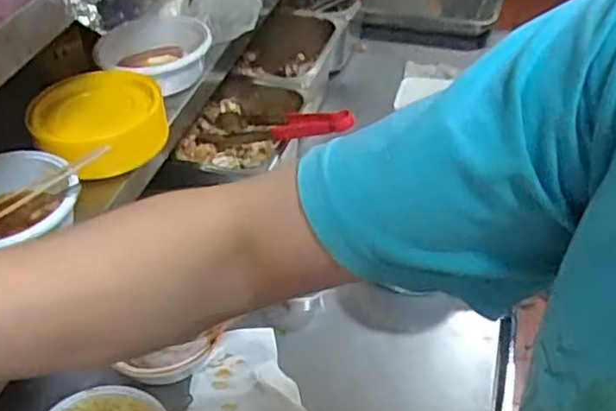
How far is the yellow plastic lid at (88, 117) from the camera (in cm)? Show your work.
Opposite edges: (25, 124), (168, 124)
Real size ≈ 18.1 cm
Size in pixels = 168 - 25 = 143 px
Focal length ≈ 650 px
Distance = focal length × real size / size in pixels = 650 × 18.1 / 143 = 82.3 cm
